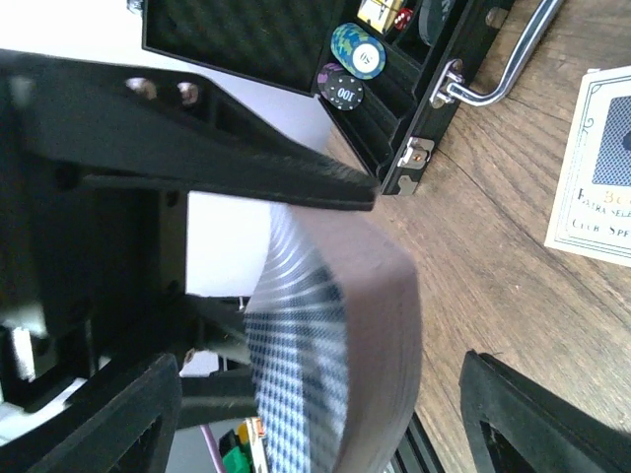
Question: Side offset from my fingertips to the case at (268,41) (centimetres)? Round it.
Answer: 6 cm to the left

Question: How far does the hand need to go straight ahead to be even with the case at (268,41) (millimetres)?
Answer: approx. 427 mm

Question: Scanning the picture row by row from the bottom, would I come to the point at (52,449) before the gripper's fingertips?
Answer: yes

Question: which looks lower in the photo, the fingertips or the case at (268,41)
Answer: the fingertips

